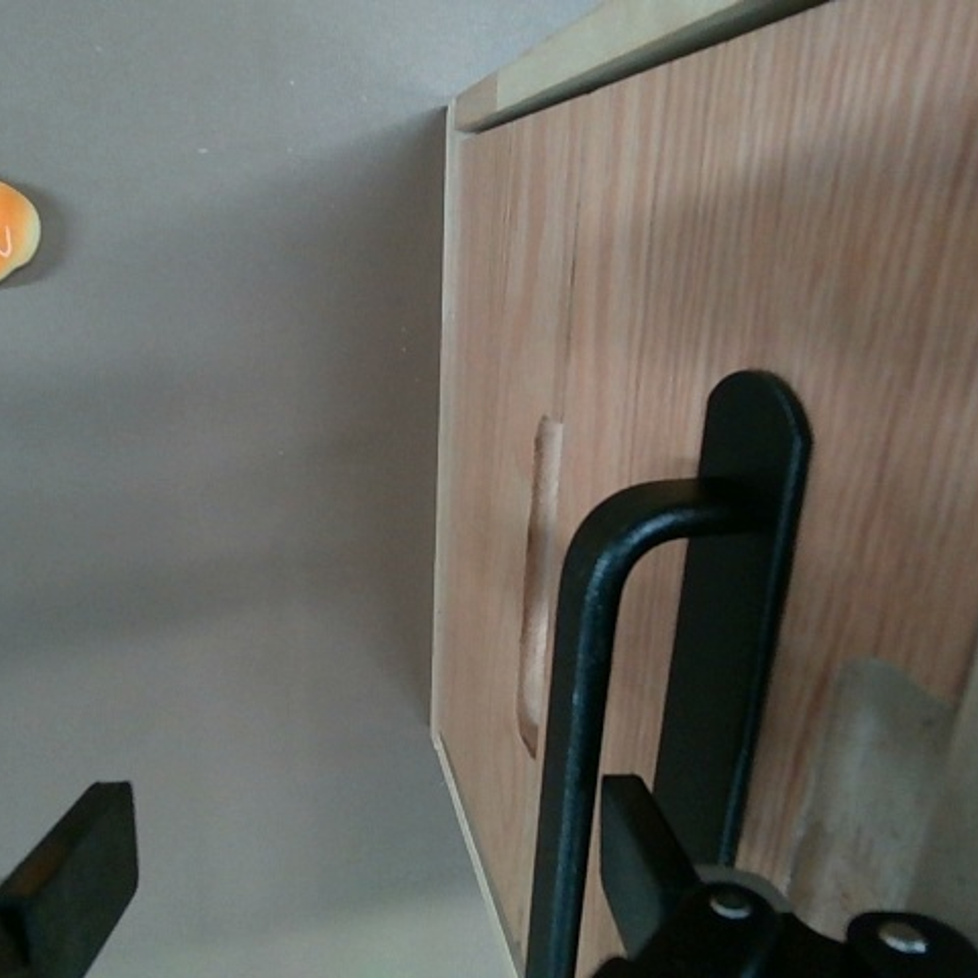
do i go right to grab the slim black bar handle @ (577, 693)?
Yes.

My hand camera: how far up or down to the slim black bar handle @ (577, 693) from my aim (centimetres)?
Offset is 1.7 centimeters up.

distance from camera to the slim black bar handle @ (577, 693) (centimetres)?
15.3 centimeters.

